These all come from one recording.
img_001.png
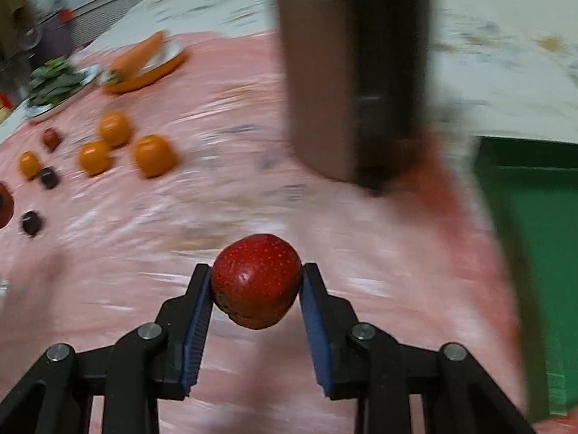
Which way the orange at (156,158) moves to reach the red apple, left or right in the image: right.
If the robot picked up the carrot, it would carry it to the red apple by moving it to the right in the frame.
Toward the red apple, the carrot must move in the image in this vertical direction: down.
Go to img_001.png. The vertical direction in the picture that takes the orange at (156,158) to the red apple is down.
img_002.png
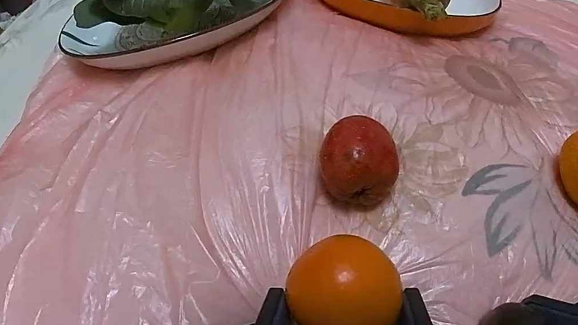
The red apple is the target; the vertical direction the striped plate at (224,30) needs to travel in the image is down.
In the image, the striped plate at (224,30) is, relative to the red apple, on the left.
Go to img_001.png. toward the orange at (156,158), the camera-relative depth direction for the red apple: farther
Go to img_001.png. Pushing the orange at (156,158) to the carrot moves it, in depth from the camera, farther
